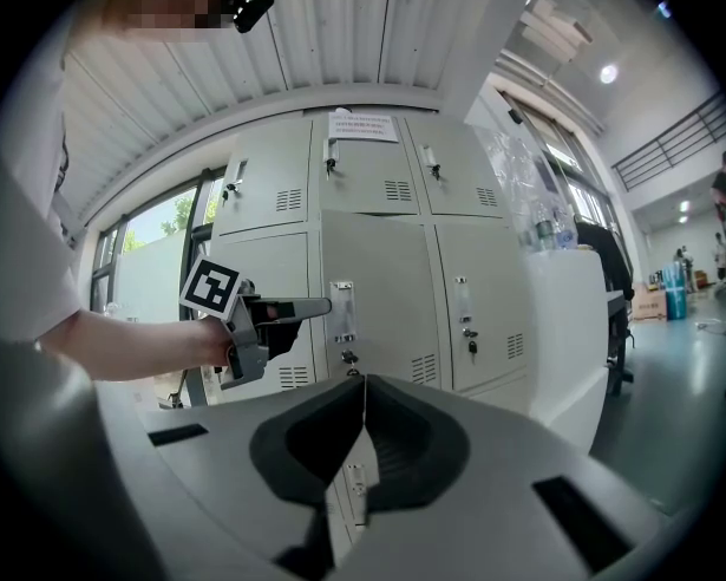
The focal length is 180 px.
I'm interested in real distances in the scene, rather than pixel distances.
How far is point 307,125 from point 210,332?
0.675 metres

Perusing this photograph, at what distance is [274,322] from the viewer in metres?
0.216

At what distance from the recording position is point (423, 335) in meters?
0.389

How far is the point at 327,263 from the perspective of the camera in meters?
0.400

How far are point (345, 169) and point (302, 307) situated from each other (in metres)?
0.396

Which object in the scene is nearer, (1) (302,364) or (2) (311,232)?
(1) (302,364)

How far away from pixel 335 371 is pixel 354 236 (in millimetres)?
310

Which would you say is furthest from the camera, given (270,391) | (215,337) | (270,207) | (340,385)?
(270,207)

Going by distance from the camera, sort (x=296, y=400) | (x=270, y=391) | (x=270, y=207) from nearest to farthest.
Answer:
(x=296, y=400), (x=270, y=391), (x=270, y=207)

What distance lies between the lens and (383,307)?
0.393m

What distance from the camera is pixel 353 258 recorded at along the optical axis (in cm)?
40.5

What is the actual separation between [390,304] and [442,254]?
0.596 feet

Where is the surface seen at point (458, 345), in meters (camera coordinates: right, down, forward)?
(0.230, 0.133, 0.389)

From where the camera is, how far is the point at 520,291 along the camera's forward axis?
0.415m

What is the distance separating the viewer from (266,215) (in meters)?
0.418

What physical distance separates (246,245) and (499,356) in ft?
2.387

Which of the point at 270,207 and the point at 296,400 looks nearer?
the point at 296,400

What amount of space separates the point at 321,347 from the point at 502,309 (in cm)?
47.2

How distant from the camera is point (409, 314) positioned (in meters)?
0.393

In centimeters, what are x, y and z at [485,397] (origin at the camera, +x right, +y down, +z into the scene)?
(32.5, 28.6, 37.7)

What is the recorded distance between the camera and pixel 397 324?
0.390m

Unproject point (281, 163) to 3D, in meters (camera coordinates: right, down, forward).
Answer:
(-0.245, -0.379, 0.440)

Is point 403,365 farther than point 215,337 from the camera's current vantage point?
Yes
